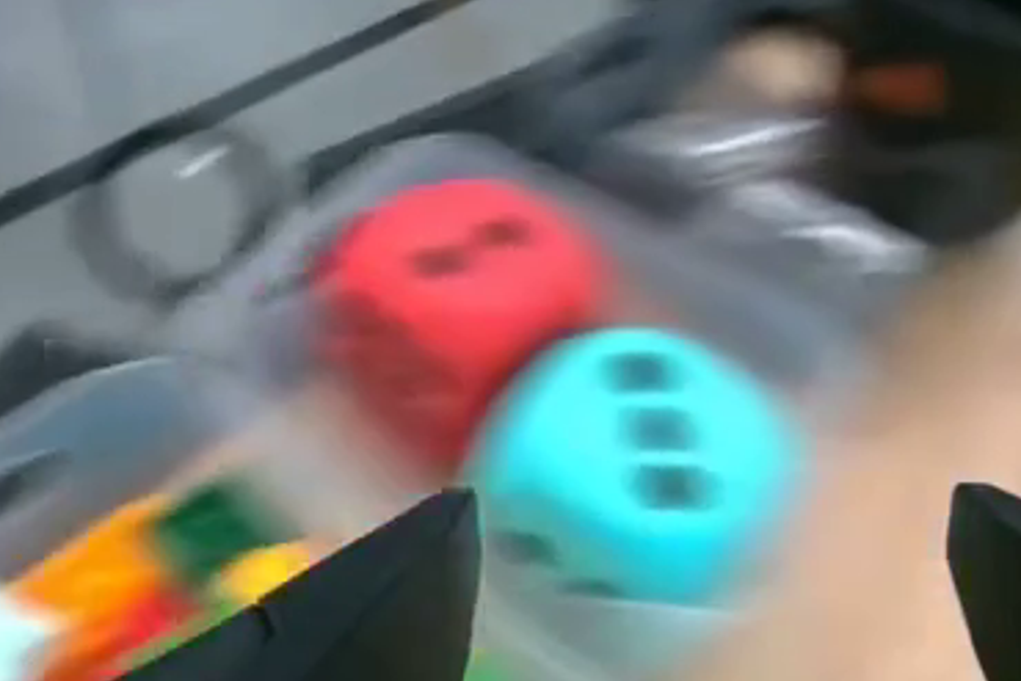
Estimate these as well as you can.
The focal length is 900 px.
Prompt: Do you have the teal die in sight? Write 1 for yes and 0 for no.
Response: 1

